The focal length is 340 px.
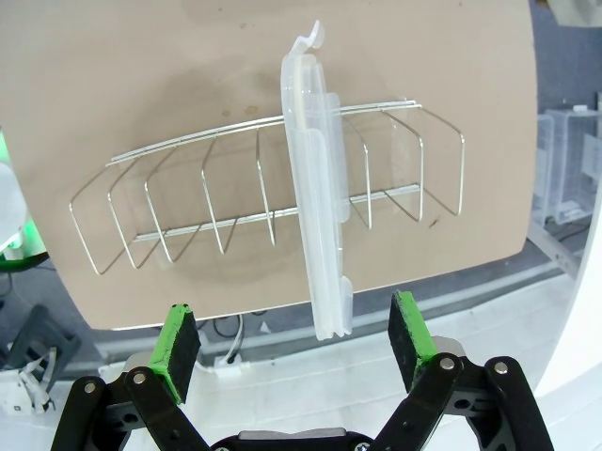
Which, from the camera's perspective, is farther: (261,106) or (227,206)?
(227,206)

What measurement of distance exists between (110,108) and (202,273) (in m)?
0.199

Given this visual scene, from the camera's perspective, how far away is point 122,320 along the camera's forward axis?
38.5 cm

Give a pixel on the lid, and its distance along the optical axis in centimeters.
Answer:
(316, 188), 16.3 centimeters

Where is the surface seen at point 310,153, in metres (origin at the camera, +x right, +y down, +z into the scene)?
(0.003, -0.036, 0.154)

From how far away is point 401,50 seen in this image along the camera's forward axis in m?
0.278

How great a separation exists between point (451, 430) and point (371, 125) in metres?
1.211

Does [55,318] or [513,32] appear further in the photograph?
[55,318]

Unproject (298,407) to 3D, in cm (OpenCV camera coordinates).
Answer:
(-2.6, 78.6, 138.6)

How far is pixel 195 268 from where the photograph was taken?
1.169 feet

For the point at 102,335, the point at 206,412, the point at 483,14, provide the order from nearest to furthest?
the point at 483,14 → the point at 206,412 → the point at 102,335

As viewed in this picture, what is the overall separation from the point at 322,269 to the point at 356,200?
0.167 m

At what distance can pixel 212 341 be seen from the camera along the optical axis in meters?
1.766

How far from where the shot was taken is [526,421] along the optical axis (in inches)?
2.63

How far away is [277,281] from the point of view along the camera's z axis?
371 mm

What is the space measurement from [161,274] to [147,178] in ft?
0.368

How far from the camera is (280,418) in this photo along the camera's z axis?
135.4 centimetres

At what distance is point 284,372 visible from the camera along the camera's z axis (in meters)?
1.570
